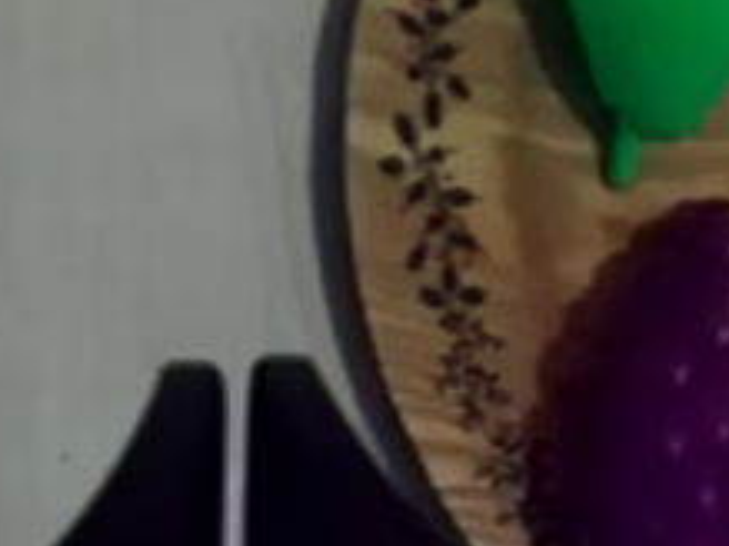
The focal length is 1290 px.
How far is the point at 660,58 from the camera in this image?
338 mm

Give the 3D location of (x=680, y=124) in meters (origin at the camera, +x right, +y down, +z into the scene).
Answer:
(0.089, -0.040, 0.353)

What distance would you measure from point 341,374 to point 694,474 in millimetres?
94

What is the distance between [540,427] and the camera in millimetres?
343

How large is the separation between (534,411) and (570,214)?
5.7 cm

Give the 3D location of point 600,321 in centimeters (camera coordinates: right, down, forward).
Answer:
(6.5, 1.4, 34.9)

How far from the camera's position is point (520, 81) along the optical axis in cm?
35.6

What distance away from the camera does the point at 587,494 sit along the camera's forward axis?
32.6 cm

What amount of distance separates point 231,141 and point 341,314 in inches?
2.06

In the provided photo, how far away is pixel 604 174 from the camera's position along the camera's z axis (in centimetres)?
36.7

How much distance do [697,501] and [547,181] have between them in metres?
0.099

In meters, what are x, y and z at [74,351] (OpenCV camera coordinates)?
(-0.069, 0.019, 0.305)

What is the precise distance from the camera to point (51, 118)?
310mm

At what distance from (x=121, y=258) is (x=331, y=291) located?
55 mm

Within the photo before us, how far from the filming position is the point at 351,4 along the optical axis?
1.124 feet

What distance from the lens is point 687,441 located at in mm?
317

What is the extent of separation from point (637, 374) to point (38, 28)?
0.174 metres

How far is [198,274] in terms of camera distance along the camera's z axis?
1.046 ft
